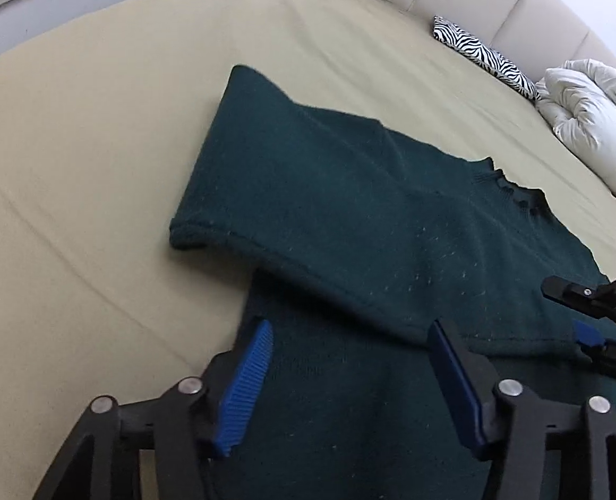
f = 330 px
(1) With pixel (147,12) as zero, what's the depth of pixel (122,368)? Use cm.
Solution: -18.2 centimetres.
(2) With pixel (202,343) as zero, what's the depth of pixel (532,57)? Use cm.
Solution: 104.1 centimetres.
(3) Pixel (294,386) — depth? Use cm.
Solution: 12.1 centimetres.
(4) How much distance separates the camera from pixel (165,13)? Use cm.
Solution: 29.7 centimetres.
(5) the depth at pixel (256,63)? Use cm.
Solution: 28.0 centimetres.
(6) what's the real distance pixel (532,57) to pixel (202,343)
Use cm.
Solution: 189.3 centimetres.
